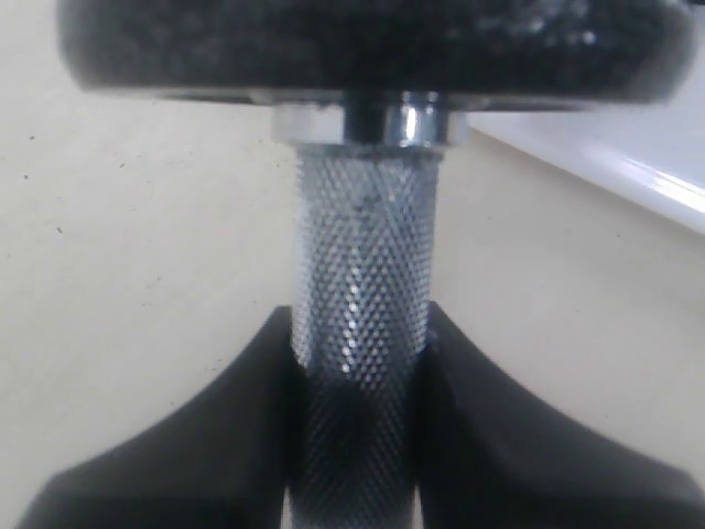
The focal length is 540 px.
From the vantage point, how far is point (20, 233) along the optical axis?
238mm

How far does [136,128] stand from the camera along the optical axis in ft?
0.808

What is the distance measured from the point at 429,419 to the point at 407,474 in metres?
0.013

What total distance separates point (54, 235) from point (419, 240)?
198 millimetres

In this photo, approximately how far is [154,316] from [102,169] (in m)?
0.074

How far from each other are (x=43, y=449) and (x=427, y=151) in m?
0.199

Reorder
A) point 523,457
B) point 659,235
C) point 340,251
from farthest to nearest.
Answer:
point 659,235 > point 340,251 > point 523,457

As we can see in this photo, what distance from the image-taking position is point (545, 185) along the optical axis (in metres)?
0.215

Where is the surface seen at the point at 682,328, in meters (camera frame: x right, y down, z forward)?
(0.117, 0.031, 0.192)

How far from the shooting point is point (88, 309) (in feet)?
0.730

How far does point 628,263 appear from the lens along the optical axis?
20.2 centimetres

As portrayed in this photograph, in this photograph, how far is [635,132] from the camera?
216mm

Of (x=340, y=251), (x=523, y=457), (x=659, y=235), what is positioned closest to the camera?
(x=523, y=457)

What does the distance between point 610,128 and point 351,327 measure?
171mm

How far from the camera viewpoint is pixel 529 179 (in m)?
0.217

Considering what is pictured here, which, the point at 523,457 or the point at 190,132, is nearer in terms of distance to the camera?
the point at 523,457

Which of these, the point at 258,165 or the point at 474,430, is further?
the point at 258,165

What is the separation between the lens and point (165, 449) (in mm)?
68

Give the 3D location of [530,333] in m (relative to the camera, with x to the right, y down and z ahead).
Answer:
(0.066, 0.034, 0.198)

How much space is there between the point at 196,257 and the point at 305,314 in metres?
0.138

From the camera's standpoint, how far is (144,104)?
250 millimetres

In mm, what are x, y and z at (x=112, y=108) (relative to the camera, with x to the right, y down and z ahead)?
(-109, -60, 251)
